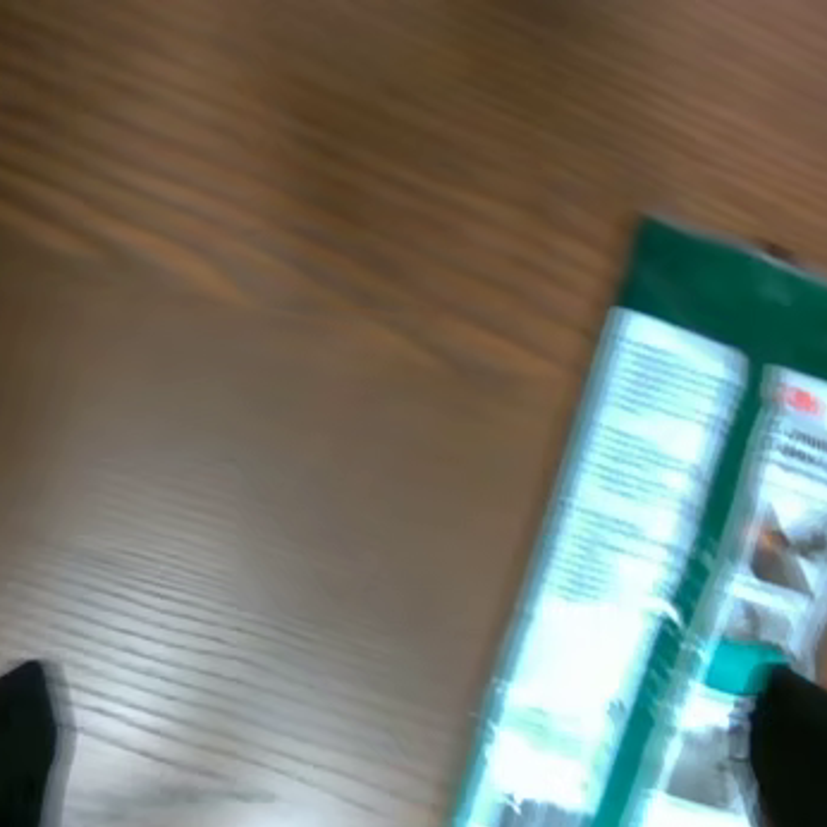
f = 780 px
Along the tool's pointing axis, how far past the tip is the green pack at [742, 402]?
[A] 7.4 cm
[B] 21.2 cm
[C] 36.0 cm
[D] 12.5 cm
B
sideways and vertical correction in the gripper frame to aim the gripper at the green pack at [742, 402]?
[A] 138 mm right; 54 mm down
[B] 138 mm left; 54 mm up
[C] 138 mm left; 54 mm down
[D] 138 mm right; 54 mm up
A
